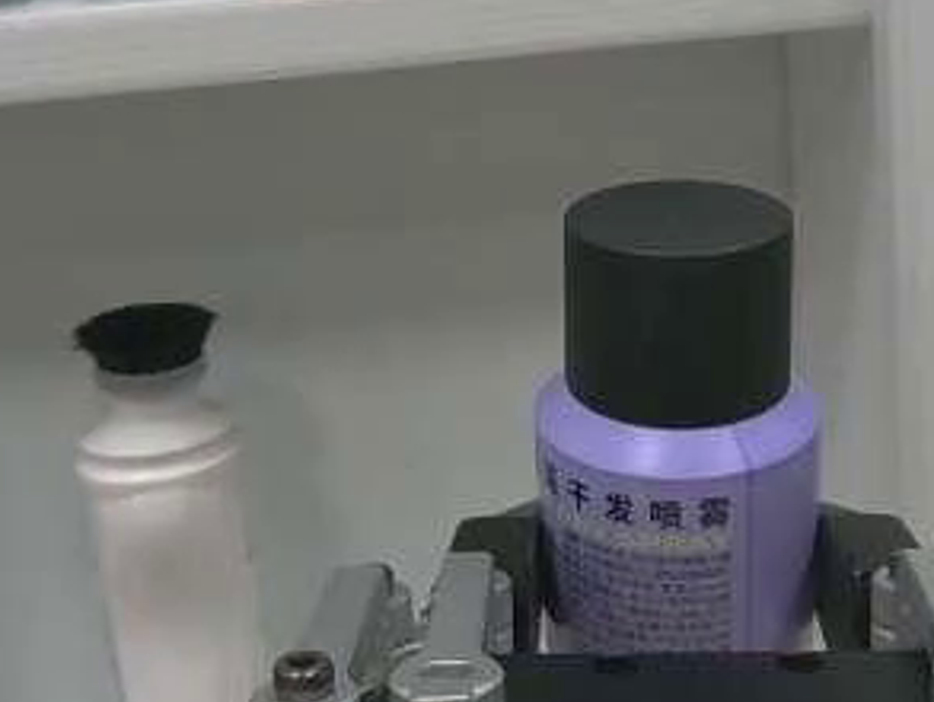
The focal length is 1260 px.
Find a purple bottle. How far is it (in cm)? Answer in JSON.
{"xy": [677, 429], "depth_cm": 18.2}
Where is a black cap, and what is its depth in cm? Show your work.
Pixel: (145, 336)
Edges: (78, 339), (205, 339)
Size in the image = 205 - 78 = 127 px
Actual size: about 2.9 cm
Distance from the camera = focal length * actual size / size in the image = 1260 * 2.9 / 127 = 28.8 cm
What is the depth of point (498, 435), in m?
0.37
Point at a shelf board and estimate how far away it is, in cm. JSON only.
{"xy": [58, 49], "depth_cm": 24.7}
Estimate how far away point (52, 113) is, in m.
0.33
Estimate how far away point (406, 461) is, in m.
0.37
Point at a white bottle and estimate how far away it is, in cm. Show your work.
Pixel: (157, 464)
Edges: (107, 600), (256, 581)
Size in the image = sqrt((256 - 107)^2 + (600 - 581)^2) = 150 px
Actual size: about 3.5 cm
Distance from the camera = focal length * actual size / size in the image = 1260 * 3.5 / 150 = 29.4 cm
